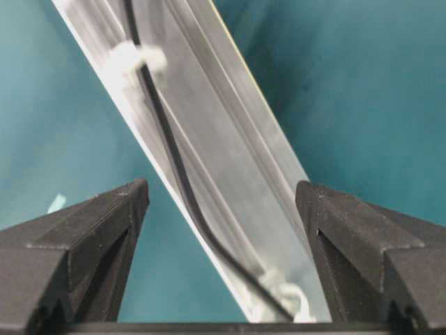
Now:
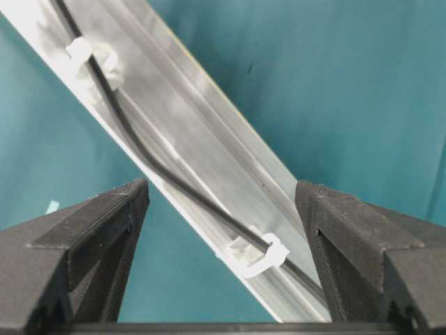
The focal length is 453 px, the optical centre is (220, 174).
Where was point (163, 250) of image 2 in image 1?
[171, 270]
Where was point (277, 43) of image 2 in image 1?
[342, 61]
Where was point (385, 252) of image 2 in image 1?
on the gripper
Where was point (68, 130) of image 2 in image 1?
[89, 120]
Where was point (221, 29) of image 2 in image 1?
[283, 33]
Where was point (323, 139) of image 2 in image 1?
[368, 178]
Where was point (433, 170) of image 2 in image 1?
out of view
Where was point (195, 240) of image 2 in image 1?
[207, 264]
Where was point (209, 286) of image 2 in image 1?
[213, 315]
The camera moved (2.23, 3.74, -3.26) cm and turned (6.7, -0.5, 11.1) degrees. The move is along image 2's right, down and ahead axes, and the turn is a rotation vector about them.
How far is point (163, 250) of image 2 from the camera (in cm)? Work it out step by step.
Same point in image 1: (171, 270)
Lens distortion: small
Without the rotation = (171, 270) rotated by (-6.7, 0.5, -11.1) degrees = (199, 334)
Shift in y = 334 − 250 = 84 px
Pixels from centre = 334 − 174 = 160 px
Depth = (focal length × move down − pixels from centre × move ahead) / shift = (453 × 3.74 − 160 × (-3.26)) / 84 = (1694.22 − (-521.6)) / 84 = 2215.82 / 84 = 26.4 cm
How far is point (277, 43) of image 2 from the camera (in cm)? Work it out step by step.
Same point in image 1: (342, 61)
Lens distortion: small
Without the rotation = (342, 61) rotated by (-6.7, 0.5, -11.1) degrees = (325, 94)
Shift in y = 94 − 43 = 51 px
Pixels from centre = 94 − 174 = -80 px
Depth = (focal length × move down − pixels from centre × move ahead) / shift = (453 × 3.74 − (-80) × (-3.26)) / 51 = (1694.22 − 260.8) / 51 = 1433.42 / 51 = 28.1 cm
